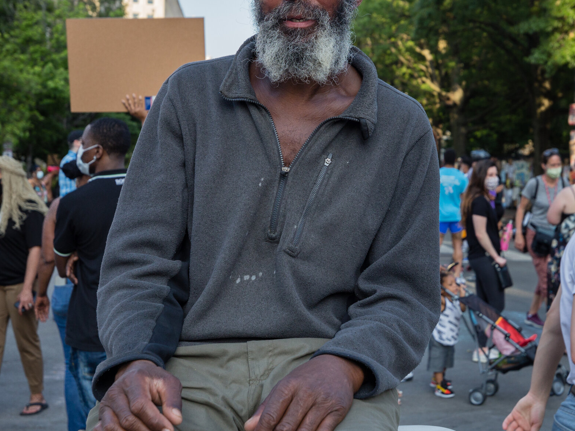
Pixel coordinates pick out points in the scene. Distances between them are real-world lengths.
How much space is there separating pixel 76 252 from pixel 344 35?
2.97 metres

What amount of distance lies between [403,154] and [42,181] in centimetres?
2045

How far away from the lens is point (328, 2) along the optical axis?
2.05 meters

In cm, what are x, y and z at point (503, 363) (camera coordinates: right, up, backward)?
(178, -122, -612)

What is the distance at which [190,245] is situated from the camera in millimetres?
1944

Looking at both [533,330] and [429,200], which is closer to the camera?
[429,200]

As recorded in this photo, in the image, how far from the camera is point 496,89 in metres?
29.5

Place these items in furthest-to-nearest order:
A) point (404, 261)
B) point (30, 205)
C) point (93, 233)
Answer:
point (30, 205), point (93, 233), point (404, 261)

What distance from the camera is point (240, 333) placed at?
6.02 ft

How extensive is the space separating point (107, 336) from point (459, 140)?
1093 inches

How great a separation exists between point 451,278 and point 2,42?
95.1 feet

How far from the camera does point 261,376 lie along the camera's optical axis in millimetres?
1773

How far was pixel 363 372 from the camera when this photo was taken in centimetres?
171

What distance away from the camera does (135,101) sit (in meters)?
5.12

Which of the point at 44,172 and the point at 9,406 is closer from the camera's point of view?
the point at 9,406

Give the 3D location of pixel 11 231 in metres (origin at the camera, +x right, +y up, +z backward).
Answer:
(-2.16, -0.13, -6.00)

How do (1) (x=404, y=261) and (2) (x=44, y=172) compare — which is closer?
(1) (x=404, y=261)

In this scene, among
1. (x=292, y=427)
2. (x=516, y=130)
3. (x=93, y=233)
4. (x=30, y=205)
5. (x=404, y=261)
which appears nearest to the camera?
(x=292, y=427)

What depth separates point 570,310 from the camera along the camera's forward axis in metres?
2.67

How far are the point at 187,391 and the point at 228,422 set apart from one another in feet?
0.38

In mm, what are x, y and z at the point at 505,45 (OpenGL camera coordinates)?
(7089, 5531, -23928)

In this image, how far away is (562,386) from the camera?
244 inches

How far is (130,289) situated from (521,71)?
984 inches
